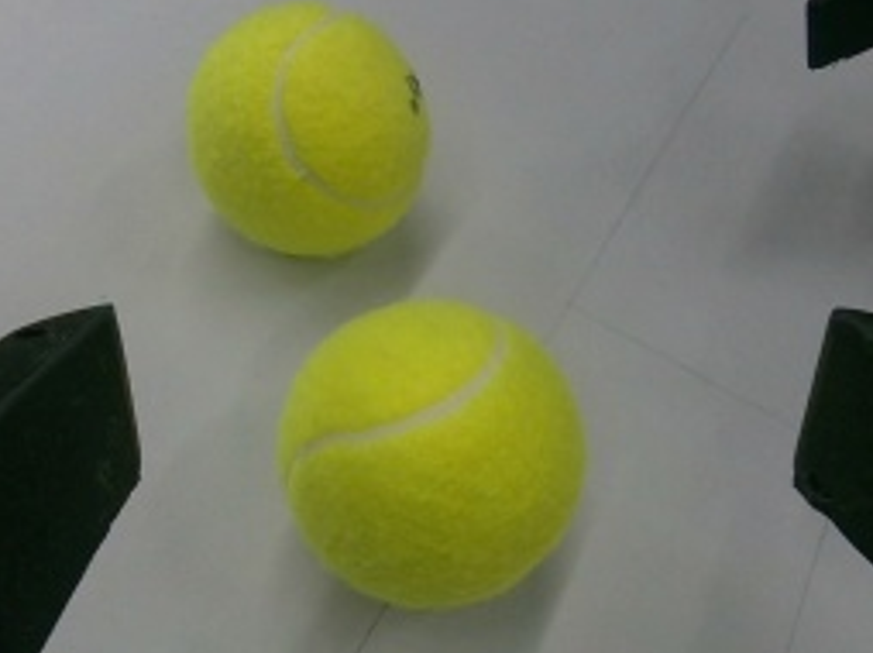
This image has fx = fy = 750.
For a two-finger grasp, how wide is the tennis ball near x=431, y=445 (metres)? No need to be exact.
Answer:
Approximately 0.06 metres
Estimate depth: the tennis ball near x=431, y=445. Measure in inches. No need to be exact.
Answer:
Approximately 5 inches
